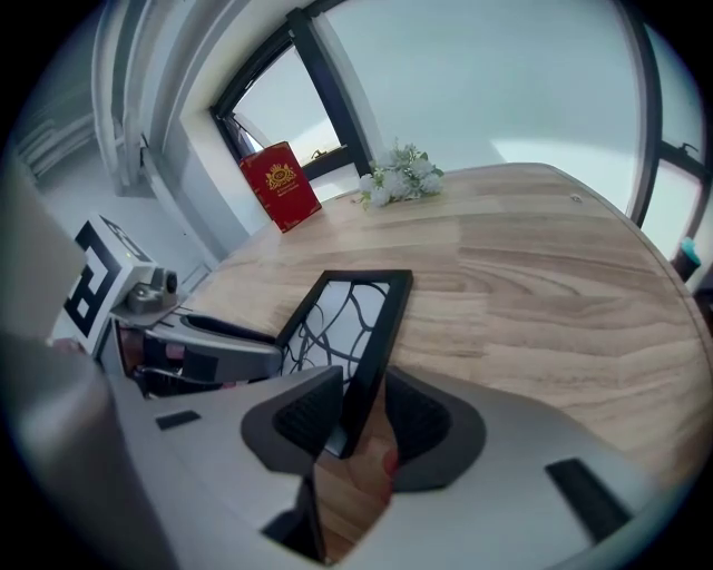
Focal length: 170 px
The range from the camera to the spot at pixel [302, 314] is 156 mm.
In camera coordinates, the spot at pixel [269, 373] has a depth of 116 mm.
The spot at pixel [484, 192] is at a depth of 249 mm.
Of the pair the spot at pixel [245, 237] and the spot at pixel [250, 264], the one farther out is the spot at pixel [245, 237].
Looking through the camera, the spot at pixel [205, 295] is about 445 mm away.
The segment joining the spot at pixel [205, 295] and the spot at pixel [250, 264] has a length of 222 mm.
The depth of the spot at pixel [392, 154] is 293 mm.
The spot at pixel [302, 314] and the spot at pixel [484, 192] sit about 361 mm from each other.
